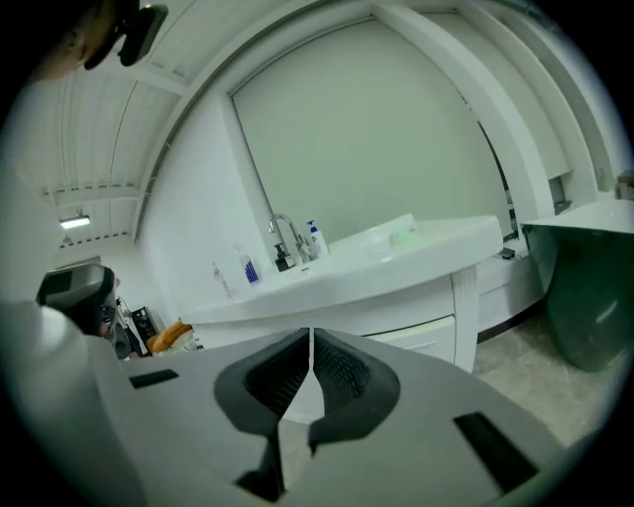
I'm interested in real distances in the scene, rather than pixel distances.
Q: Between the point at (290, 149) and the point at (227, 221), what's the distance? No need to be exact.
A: About 665 mm apart.
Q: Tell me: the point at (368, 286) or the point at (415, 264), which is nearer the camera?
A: The point at (415, 264) sits closer.
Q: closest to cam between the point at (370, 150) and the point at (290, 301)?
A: The point at (290, 301) is the nearer one.
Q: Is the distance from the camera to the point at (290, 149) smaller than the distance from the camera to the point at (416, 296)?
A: no
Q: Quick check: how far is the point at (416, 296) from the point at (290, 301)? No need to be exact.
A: Just about 218 mm.
